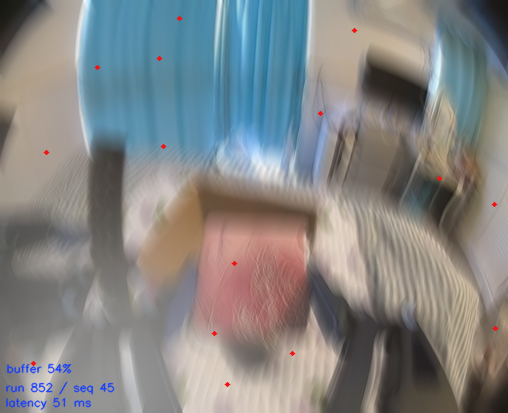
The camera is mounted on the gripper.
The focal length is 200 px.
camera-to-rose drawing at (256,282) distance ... 10.5 centimeters.
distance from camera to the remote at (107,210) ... 11.3 centimeters.
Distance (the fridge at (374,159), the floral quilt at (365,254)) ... 146.2 centimeters.
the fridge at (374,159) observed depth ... 143.6 centimeters.
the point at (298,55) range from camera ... 146.8 centimeters.
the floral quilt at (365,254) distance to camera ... 36.6 centimeters.
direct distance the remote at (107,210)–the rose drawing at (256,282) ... 11.6 centimeters.
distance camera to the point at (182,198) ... 30.8 centimeters.
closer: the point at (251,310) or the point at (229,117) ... The point at (251,310).
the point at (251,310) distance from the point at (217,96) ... 224.6 centimeters.
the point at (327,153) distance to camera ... 154.0 centimeters.
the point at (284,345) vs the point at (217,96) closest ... The point at (284,345).
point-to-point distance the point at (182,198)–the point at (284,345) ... 28.5 centimeters.
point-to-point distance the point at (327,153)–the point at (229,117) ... 120.2 centimeters.
